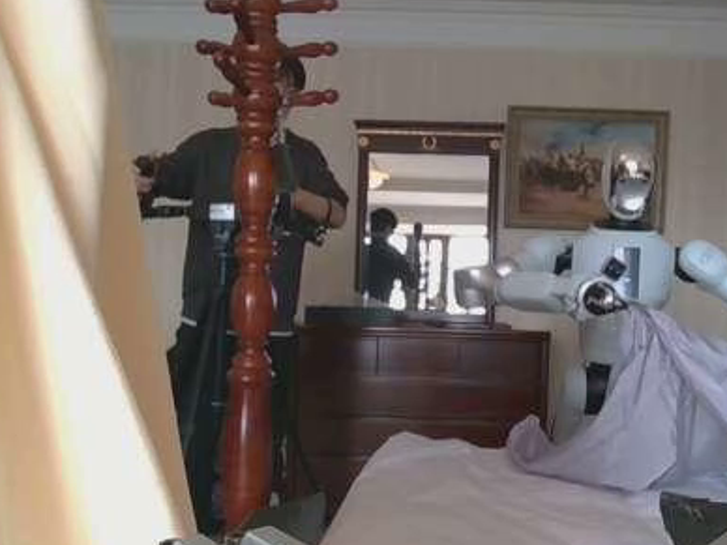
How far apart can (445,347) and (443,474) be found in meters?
1.894

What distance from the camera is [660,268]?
1.943 metres

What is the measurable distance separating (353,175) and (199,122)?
83.9 centimetres

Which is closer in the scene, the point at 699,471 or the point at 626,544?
the point at 626,544

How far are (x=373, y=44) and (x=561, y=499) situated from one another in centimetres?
306.6

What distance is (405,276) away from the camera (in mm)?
3744

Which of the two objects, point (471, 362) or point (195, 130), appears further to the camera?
point (195, 130)

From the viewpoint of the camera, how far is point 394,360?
328.6cm

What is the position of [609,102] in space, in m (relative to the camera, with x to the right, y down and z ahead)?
(1.253, -0.866, 3.700)

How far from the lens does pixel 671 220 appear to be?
3.633 m

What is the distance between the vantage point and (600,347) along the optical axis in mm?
2011

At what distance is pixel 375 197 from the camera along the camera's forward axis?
148.56 inches

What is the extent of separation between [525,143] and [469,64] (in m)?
0.493

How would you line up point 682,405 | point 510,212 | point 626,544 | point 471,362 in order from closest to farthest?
point 626,544, point 682,405, point 471,362, point 510,212

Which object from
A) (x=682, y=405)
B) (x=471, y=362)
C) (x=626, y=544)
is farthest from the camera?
(x=471, y=362)

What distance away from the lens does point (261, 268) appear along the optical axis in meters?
1.432

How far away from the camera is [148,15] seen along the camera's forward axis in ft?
13.225

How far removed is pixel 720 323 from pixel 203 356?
264.7cm

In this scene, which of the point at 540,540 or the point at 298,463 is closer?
the point at 540,540

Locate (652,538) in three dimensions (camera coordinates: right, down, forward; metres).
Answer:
(0.423, 0.389, 1.008)

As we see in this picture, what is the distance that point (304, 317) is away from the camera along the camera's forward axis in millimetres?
3369

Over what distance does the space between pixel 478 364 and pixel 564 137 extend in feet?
4.216

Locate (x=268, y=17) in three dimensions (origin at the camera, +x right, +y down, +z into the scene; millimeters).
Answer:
(-170, -472, 1450)
